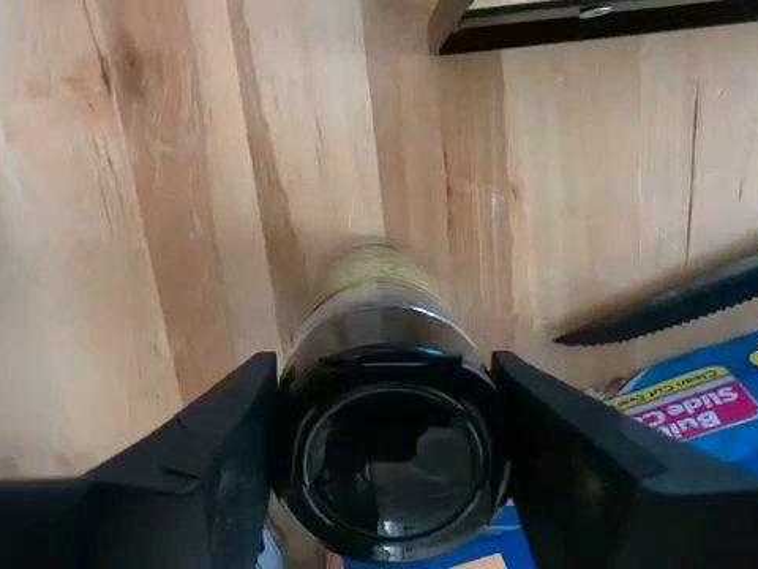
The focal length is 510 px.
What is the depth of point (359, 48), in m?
0.168
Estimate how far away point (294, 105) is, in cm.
17.4
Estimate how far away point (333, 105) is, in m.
0.173
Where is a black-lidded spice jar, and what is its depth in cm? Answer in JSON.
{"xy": [384, 427], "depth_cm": 8.4}
